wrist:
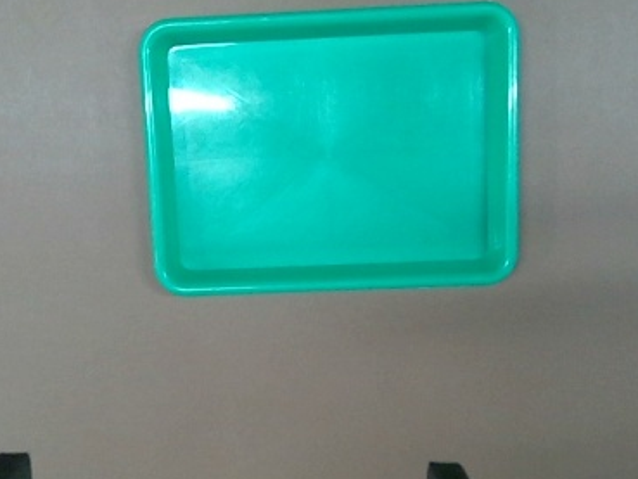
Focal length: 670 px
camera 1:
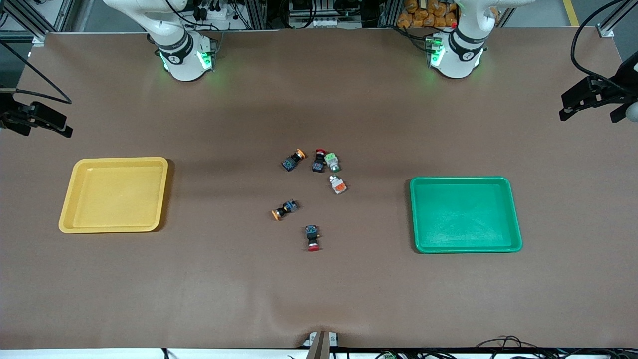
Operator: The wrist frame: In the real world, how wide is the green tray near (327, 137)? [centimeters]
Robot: approx. 33.8 cm
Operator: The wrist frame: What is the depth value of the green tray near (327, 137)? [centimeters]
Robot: approx. 62.8 cm
